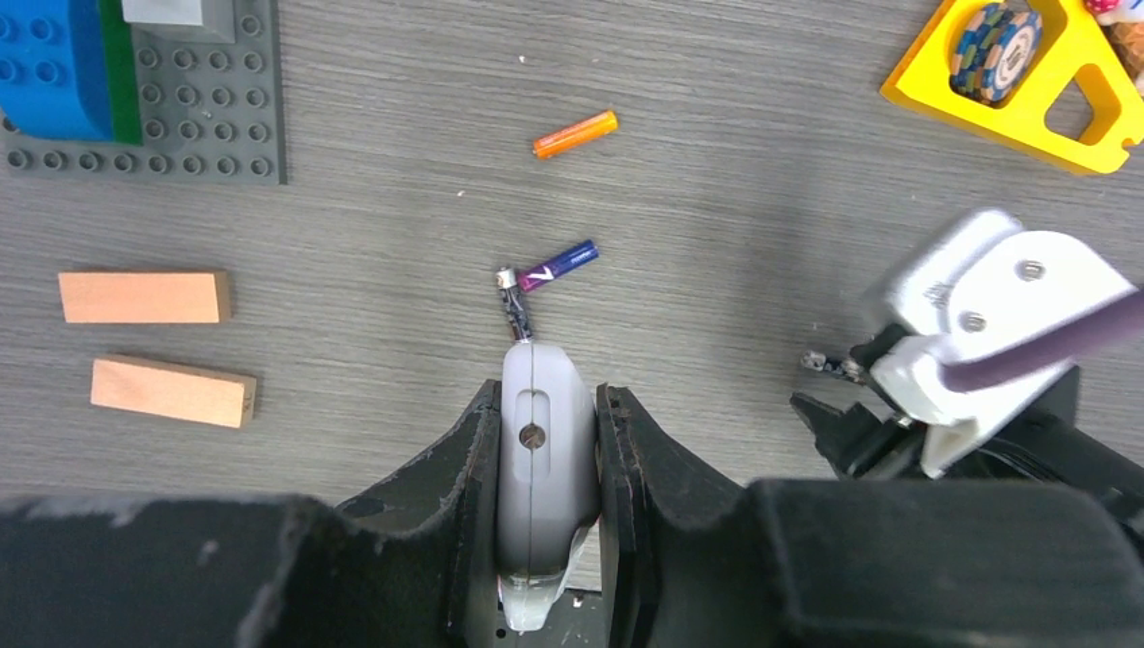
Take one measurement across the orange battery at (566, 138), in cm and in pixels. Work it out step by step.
Physical span ≈ 4.4 cm
Opposite edges: (534, 152), (616, 118)
Span in pixels = sqrt((616 - 534)^2 + (152 - 118)^2) = 89 px
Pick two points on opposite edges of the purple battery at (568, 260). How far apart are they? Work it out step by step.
Physical span ≈ 4.3 cm
Opposite edges: (520, 284), (595, 248)
Span in pixels = sqrt((595 - 520)^2 + (284 - 248)^2) = 83 px
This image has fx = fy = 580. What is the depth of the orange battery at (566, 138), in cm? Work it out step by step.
Distance from the camera = focal length * physical span / span in pixels = 580 * 4.4 / 89 = 28.7 cm
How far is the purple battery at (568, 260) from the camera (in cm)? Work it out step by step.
Distance from the camera = focal length * physical span / span in pixels = 580 * 4.3 / 83 = 30.0 cm
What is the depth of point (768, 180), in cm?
30.6
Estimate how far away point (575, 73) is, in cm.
29.1
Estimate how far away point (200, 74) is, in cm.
27.4
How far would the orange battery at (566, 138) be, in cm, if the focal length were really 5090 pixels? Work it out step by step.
Distance from the camera = focal length * physical span / span in pixels = 5090 * 4.4 / 89 = 251.6 cm
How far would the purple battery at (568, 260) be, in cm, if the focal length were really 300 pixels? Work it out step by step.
Distance from the camera = focal length * physical span / span in pixels = 300 * 4.3 / 83 = 15.5 cm
